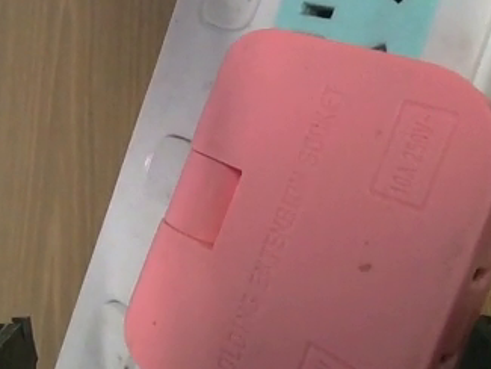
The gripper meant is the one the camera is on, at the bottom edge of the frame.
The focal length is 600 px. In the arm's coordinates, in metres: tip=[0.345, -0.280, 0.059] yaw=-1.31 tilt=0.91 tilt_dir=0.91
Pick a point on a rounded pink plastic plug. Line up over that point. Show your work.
Rounded pink plastic plug: at (325, 260)
Spot straight below the gripper: (244, 358)
Error right in the picture ≈ 0.016 m
Error up in the picture ≈ 0.014 m
Picture right, in the arm's axes = (cos(yaw), sin(yaw)) = (cos(-1.31), sin(-1.31)) = (0.258, -0.966)
Picture up, in the arm's axes = (-sin(yaw), cos(yaw)) = (0.966, 0.258)
Move = error right * picture right + error up * picture up = 0.016 * (0.258, -0.966) + 0.014 * (0.966, 0.258) = (0.018, -0.012) m
Target = tip + move = (0.345, -0.280) + (0.018, -0.012) = (0.363, -0.292) m
Length of the move = sqrt(0.018^2 + (-0.012)^2) = 0.022 m
Lined up already (within 0.02 m)? 0.022 >= 0.02, so no
